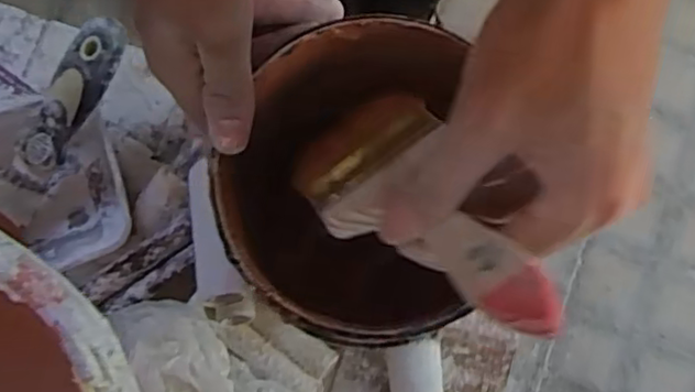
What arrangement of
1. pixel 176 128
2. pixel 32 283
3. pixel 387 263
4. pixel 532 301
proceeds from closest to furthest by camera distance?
pixel 532 301
pixel 32 283
pixel 176 128
pixel 387 263

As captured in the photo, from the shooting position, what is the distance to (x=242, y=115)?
0.332m

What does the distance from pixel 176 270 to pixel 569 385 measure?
618 mm

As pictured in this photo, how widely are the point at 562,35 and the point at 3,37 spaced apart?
441mm

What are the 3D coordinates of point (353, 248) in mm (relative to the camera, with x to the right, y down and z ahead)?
(5, 46, 631)

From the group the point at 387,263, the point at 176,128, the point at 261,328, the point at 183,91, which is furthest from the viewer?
the point at 387,263

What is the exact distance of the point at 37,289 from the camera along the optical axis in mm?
301

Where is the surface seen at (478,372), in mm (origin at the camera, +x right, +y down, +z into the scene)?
(87, 117, 475)

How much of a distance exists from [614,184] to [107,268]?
0.339 m

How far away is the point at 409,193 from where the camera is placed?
0.891 ft

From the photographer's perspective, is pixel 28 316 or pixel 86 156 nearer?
pixel 86 156

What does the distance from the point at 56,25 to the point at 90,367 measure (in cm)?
33.4

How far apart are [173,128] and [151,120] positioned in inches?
0.70

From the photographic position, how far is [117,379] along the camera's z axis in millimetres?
292

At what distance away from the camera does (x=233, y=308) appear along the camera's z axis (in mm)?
436

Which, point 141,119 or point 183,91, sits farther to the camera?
point 141,119

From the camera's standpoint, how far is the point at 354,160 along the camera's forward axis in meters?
0.336

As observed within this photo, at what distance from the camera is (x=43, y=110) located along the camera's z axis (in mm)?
454

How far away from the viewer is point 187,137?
1.683ft

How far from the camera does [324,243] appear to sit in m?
0.622

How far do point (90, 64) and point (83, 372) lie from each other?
0.230m

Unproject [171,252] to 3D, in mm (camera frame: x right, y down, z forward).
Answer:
(-117, 37, 473)

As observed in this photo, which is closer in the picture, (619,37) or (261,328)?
(619,37)
